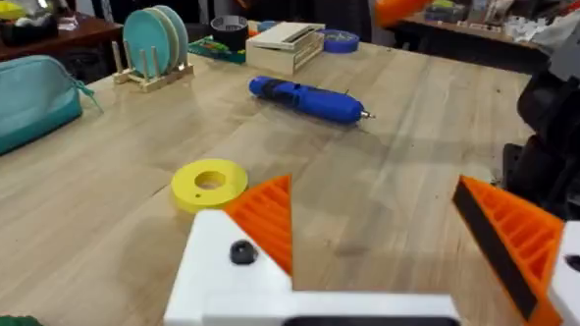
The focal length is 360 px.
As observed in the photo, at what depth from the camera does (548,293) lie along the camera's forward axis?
0.137 m

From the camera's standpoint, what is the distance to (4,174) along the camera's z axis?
43.6 cm

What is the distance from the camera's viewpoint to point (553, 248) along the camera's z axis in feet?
0.509

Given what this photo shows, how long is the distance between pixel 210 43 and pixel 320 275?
63.3 cm

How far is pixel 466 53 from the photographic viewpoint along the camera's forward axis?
61.66 inches

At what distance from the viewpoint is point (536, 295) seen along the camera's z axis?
141mm

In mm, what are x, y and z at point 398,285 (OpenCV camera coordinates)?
(103, 116, 338)

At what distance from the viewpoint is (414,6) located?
0.211m

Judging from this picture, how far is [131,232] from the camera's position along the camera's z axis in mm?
371

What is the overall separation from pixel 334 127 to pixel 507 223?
39.7 cm

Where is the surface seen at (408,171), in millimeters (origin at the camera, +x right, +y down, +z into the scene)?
(163, 11, 489)

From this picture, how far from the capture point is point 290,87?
0.605m

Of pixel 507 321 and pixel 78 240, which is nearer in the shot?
pixel 507 321

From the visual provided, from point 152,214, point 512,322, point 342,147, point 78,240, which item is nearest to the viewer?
point 512,322

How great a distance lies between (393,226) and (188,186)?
0.781 ft

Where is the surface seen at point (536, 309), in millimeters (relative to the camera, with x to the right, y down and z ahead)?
(97, 58, 140)

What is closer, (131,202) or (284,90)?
(131,202)

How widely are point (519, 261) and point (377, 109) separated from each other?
0.509 metres

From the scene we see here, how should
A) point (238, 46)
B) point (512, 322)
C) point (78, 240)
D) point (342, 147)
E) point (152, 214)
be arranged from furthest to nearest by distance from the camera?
point (238, 46), point (342, 147), point (152, 214), point (78, 240), point (512, 322)

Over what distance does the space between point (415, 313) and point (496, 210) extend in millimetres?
111

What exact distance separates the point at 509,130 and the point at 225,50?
0.577 m

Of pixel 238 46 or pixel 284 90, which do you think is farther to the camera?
pixel 238 46

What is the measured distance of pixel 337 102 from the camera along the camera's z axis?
0.566m
